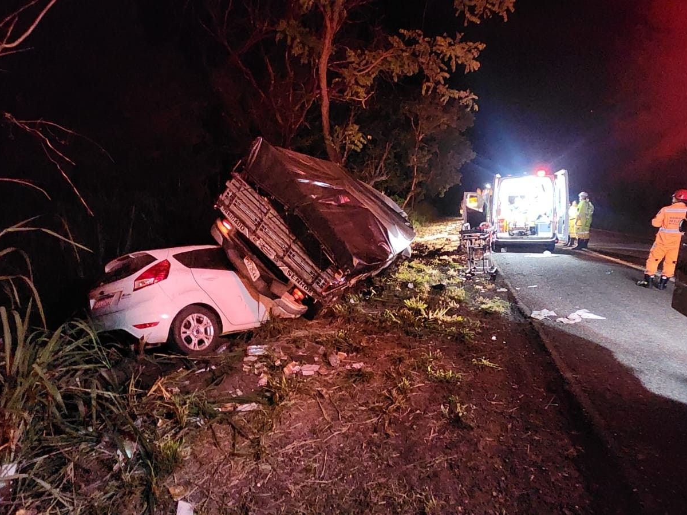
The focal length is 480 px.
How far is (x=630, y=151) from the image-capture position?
86.8 feet

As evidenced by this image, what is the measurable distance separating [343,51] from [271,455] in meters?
11.0

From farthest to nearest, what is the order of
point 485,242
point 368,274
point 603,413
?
point 485,242
point 368,274
point 603,413

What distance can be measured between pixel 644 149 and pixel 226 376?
27077mm

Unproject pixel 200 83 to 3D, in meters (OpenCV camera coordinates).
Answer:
(-4.78, -5.79, 16.04)

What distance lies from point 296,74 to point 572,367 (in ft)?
38.3

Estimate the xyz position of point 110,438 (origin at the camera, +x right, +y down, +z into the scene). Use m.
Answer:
(-1.61, 1.25, 3.33)

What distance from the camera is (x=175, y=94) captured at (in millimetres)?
15564

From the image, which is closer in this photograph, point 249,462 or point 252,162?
point 249,462

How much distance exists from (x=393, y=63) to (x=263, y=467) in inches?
333

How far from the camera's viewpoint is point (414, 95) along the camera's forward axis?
65.3ft

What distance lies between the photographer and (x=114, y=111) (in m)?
15.4

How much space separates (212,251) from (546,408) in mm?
4270

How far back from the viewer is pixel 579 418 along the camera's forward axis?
3.81 metres

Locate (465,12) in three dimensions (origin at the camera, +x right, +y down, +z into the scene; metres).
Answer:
(2.06, -4.14, 8.09)

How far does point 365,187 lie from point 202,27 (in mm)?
8074

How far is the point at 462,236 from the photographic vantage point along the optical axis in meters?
8.76

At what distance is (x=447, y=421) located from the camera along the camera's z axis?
3838mm

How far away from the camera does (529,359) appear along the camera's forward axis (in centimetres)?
502

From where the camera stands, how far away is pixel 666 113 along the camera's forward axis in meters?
22.3

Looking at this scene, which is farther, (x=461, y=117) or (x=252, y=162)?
(x=461, y=117)

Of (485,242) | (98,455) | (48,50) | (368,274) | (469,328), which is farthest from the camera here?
(48,50)

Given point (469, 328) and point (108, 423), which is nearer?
point (108, 423)
